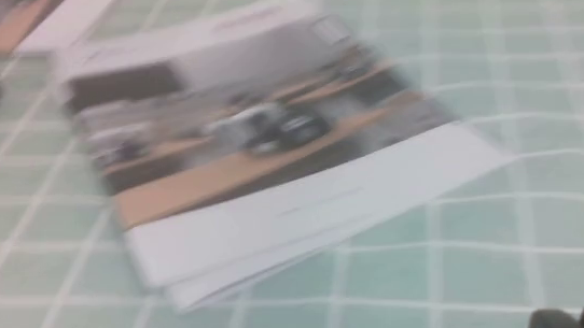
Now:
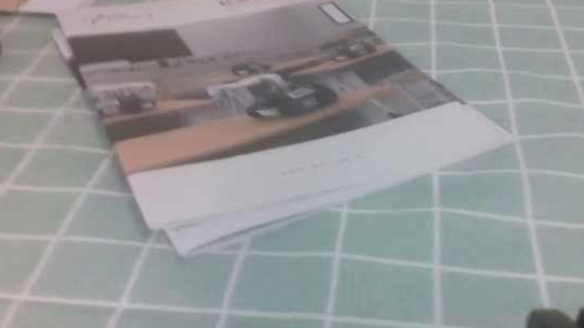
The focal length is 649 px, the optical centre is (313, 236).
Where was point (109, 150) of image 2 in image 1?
[108, 200]
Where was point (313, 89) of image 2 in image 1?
[310, 118]
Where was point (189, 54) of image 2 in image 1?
[185, 88]
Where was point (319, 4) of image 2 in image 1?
[315, 21]
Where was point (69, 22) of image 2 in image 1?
[67, 60]
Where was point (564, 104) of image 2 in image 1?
[561, 116]
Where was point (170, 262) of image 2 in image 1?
[171, 318]
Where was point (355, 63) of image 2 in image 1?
[351, 86]
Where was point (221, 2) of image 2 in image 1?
[214, 27]
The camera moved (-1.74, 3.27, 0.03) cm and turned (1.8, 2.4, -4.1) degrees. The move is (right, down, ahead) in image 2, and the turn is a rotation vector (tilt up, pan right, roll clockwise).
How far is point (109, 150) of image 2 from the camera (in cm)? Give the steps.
Same point in image 1: (108, 200)
Lens distortion: small
Without the rotation = (108, 200) rotated by (-1.8, -2.4, 4.1) degrees = (80, 204)
Disparity in y = 204 − 150 = 54 px
Pixels from centre = 204 − 236 = -32 px
Depth = (focal length × move down − pixels from centre × move ahead) / disparity = (649 × 3.27 − (-32) × 0.03) / 54 = (2122.23 − (-0.96)) / 54 = 2123.19 / 54 = 39.3 cm
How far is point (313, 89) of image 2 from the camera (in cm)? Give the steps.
Same point in image 1: (310, 118)
Lens distortion: small
Without the rotation = (310, 118) rotated by (-1.8, -2.4, 4.1) degrees = (291, 138)
Disparity in y = 138 − 89 = 49 px
Pixels from centre = 138 − 236 = -98 px
Depth = (focal length × move down − pixels from centre × move ahead) / disparity = (649 × 3.27 − (-98) × 0.03) / 49 = (2122.23 − (-2.94)) / 49 = 2125.17 / 49 = 43.4 cm
